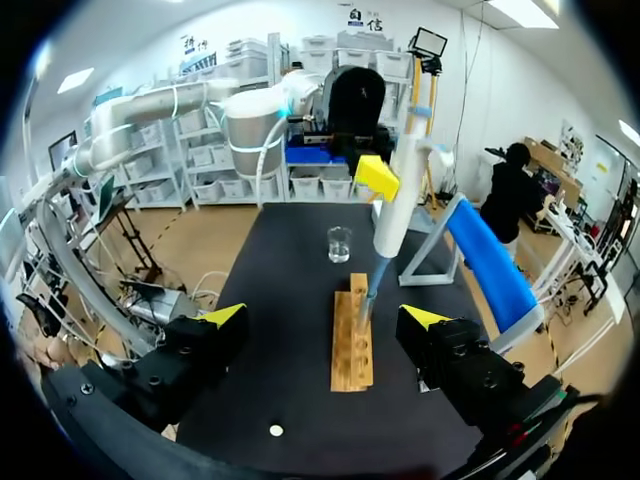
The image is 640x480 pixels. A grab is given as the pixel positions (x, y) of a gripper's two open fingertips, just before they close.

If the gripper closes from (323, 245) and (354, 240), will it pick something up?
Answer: Yes

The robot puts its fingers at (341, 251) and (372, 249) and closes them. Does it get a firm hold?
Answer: No

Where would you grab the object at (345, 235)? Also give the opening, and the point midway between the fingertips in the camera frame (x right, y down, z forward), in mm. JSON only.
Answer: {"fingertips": [[324, 242], [354, 243]], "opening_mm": 83, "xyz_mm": [42, 26, 583]}

